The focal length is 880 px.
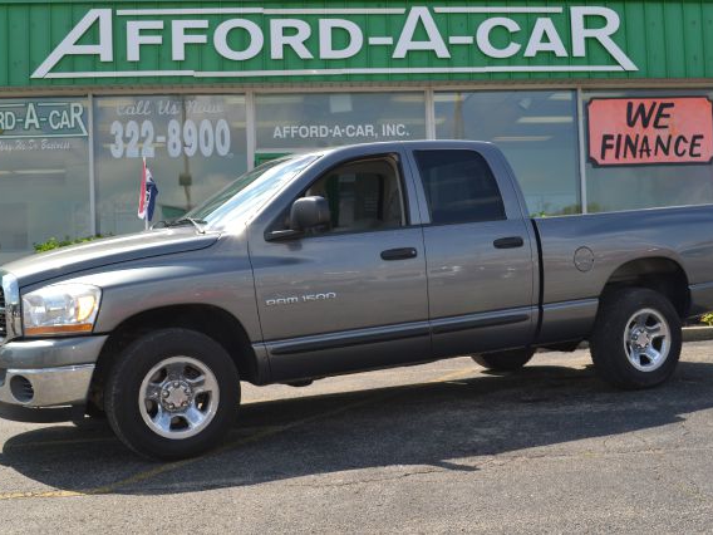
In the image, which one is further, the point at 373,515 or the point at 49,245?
the point at 49,245

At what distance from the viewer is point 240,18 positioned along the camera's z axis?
1206cm

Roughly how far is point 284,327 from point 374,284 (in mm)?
676

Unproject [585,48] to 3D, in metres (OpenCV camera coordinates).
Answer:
(3.31, -3.16, 12.71)

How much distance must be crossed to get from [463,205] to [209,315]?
2.01m

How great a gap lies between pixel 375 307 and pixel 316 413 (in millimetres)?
1278

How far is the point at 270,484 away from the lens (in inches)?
188

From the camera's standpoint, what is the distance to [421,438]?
5647mm

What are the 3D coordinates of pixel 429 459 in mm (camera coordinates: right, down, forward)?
(431, 1125, 5159)

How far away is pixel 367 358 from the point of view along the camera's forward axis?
5.83 m

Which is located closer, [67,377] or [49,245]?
[67,377]

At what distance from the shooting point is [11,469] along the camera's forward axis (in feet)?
17.4

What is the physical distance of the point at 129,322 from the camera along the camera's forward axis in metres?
5.28

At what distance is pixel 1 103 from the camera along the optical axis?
12444 mm

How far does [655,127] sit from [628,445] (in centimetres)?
940

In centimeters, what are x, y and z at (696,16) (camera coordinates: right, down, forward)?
(496, -366, 1289)

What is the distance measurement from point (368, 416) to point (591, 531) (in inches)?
107

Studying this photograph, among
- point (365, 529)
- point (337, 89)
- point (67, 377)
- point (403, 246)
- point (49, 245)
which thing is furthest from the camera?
point (337, 89)

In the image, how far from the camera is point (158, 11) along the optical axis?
11900 mm

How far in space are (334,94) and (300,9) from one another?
140cm

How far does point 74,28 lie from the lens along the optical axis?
1181cm

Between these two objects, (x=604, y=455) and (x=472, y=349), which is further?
(x=472, y=349)

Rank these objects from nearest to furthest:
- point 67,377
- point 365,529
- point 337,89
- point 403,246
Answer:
point 365,529 → point 67,377 → point 403,246 → point 337,89
